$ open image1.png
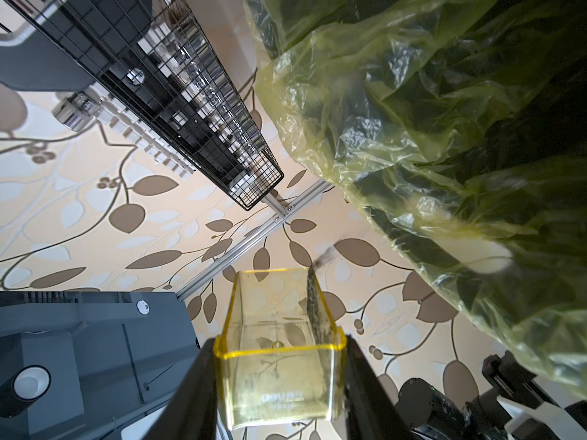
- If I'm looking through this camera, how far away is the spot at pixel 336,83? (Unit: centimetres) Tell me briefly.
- Maybe 15.0 cm.
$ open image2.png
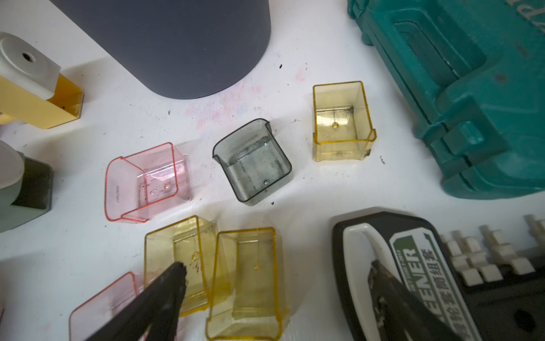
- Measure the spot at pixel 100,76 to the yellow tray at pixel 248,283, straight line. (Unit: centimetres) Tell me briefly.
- ~34.0 cm
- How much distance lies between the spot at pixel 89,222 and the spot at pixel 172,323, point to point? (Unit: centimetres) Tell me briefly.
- 18.2 cm or so.
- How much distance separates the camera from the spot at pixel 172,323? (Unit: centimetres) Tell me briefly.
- 8.5 cm from the camera.
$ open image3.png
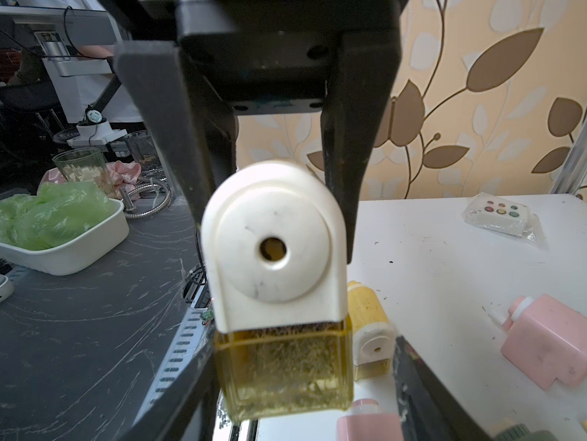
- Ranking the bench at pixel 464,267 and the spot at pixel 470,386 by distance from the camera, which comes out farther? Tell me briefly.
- The bench at pixel 464,267 is farther.
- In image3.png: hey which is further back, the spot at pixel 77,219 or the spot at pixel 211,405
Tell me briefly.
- The spot at pixel 77,219 is further away.
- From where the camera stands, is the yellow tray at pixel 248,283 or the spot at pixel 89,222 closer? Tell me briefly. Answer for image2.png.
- I'd say the yellow tray at pixel 248,283.
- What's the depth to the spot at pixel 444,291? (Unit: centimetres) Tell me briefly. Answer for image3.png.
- Looks like 38.1 cm.
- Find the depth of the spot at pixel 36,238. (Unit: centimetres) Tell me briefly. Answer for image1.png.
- I'd estimate 47.6 cm.
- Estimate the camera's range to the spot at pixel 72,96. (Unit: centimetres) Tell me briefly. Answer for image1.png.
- That's 19.0 cm.
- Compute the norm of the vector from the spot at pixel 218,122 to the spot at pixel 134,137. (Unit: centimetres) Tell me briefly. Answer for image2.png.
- I get 10.4 cm.
